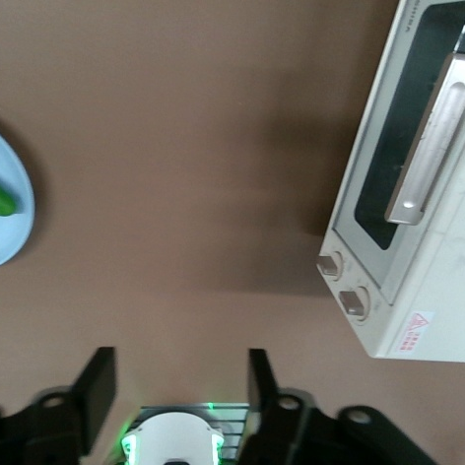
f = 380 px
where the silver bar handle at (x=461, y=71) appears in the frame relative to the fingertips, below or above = above
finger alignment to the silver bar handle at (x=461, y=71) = right: 0.188 meters, up: 0.150 meters
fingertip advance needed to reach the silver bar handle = 0.134 meters
